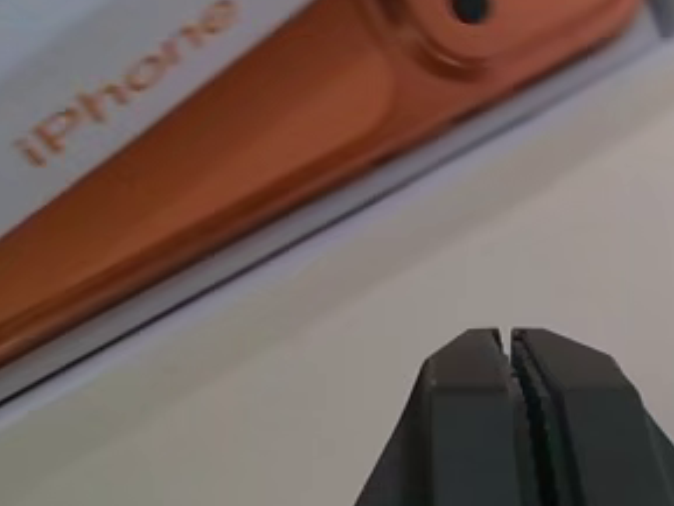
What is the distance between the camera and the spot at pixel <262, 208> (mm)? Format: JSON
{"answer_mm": 147}
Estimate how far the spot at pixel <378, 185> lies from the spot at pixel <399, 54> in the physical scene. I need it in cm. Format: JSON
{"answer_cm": 2.1}
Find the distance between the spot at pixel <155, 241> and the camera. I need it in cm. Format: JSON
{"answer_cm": 14.2}
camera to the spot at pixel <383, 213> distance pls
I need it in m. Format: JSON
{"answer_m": 0.153}
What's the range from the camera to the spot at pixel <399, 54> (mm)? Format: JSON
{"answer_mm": 147}
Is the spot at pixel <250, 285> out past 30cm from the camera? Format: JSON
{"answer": false}
